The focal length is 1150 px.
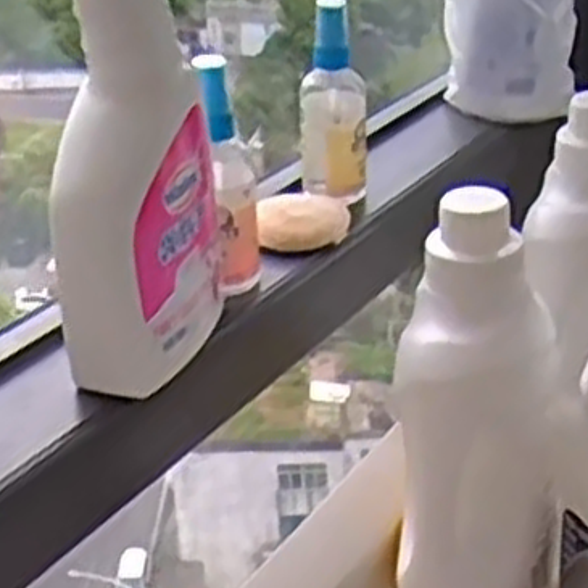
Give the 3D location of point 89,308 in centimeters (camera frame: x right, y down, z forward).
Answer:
(-9.5, 0.6, 55.2)

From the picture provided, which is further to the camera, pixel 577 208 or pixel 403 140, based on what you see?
pixel 403 140

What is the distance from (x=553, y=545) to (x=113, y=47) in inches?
17.17

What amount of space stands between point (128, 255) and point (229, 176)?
4.95 inches

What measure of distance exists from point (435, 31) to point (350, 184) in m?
0.211

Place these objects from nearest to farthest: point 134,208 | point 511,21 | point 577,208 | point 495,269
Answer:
point 134,208 → point 495,269 → point 577,208 → point 511,21

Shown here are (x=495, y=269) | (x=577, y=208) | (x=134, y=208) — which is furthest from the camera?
(x=577, y=208)

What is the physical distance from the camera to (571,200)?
782 millimetres

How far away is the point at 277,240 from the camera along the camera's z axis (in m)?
0.698

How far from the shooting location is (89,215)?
1.741 ft

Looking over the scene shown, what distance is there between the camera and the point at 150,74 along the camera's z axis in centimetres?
53.6

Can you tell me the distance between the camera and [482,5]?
86.0 cm

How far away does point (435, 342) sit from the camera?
64.1 cm

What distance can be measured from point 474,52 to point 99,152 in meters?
0.441

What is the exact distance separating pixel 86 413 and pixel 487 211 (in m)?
0.243

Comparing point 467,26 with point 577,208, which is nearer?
point 577,208

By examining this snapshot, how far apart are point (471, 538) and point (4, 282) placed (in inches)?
12.04

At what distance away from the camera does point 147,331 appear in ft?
1.831

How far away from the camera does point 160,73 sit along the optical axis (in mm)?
540

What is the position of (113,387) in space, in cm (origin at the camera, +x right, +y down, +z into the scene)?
(-8.7, 4.5, 57.4)

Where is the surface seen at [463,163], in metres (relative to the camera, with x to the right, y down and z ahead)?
(0.136, -0.105, 0.914)

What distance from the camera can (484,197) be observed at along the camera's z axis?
0.648 metres

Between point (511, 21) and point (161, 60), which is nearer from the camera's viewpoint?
point (161, 60)
